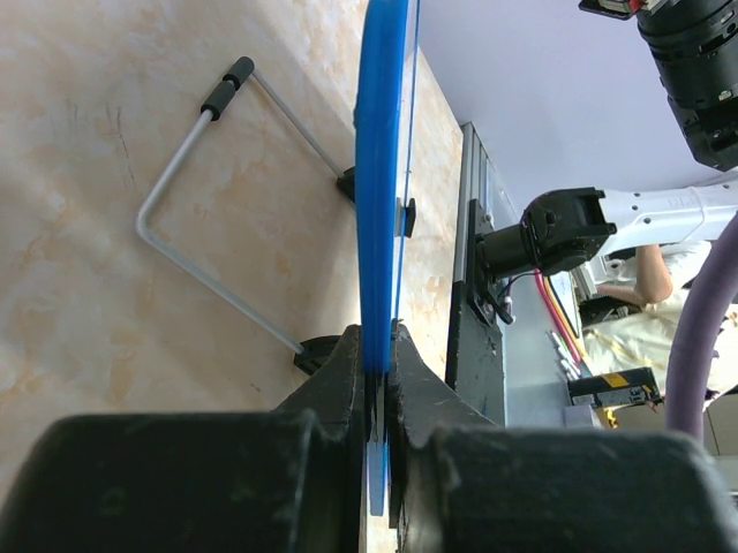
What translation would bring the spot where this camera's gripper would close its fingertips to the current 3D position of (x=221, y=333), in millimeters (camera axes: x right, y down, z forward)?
(-73, 7, 63)

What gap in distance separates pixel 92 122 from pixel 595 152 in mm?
801

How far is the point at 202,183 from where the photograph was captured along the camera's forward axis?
22.7 centimetres

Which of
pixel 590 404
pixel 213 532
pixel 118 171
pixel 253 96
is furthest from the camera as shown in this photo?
pixel 590 404

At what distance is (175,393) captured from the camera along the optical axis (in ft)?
0.60

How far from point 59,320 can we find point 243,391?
85 millimetres

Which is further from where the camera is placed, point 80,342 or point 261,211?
point 261,211

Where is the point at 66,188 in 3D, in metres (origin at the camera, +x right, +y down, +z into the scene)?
(-0.117, -0.034, 0.169)

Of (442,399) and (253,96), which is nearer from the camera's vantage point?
(442,399)

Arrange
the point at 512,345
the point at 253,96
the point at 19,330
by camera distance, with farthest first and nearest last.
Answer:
the point at 512,345 > the point at 253,96 > the point at 19,330

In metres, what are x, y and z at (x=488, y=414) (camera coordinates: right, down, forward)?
(0.116, 0.140, 0.458)

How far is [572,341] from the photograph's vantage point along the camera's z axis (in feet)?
3.43

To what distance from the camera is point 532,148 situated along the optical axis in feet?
2.61

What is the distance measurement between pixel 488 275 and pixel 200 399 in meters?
0.43

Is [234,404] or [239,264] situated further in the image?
[239,264]

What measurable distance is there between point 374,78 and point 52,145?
0.16 m

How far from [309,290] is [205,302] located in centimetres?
7.8

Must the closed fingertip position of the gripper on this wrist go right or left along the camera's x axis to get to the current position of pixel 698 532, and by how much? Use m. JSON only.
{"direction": "right", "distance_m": 0.020}

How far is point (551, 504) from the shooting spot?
0.099ft

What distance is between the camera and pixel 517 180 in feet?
2.78

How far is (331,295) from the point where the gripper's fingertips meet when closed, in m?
0.15

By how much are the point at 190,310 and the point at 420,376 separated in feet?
0.46

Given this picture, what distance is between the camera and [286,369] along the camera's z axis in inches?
9.54

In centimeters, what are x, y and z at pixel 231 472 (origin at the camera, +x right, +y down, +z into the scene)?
(-1.0, 1.4, 3.2)

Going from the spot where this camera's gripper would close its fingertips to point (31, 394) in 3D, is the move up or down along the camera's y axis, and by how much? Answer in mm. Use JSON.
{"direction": "down", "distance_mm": 18}

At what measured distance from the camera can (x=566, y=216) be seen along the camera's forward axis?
49.8cm

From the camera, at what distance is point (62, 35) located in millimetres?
183
